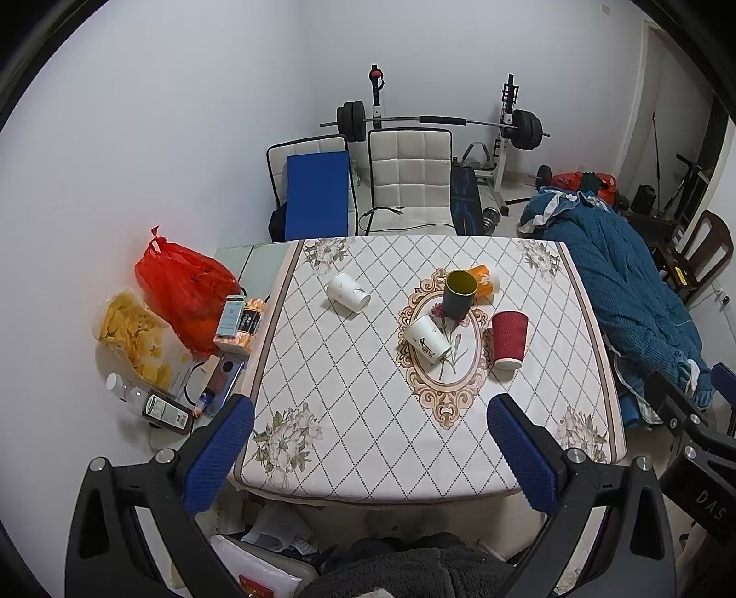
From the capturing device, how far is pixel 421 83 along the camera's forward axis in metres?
1.584

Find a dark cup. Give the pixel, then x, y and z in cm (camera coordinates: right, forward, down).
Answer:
(459, 295), at (18.2, 55.3, -3.5)

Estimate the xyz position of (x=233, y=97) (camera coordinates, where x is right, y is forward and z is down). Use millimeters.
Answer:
(-533, 771, -844)

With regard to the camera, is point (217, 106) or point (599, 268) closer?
point (217, 106)

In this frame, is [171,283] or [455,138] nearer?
[171,283]

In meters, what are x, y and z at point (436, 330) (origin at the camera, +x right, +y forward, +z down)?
(0.135, 0.564, 0.036)

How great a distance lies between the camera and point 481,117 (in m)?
1.761

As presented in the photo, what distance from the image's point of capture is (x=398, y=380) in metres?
0.572

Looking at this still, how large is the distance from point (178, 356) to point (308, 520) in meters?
0.876

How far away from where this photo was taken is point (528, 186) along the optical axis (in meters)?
2.231

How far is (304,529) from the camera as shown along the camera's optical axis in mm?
879

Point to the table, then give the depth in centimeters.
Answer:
(350, 414), 53.8 centimeters

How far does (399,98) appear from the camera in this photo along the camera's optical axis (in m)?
1.710

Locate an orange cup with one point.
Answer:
(486, 281)

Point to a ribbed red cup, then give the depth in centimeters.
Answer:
(509,339), 52.5 centimeters

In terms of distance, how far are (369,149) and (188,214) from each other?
2.853 feet

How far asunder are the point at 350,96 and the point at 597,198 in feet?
6.861

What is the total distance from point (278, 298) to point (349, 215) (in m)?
0.744

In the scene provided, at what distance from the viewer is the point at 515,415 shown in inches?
3.68

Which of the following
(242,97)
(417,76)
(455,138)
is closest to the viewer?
(242,97)

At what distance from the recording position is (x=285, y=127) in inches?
51.36
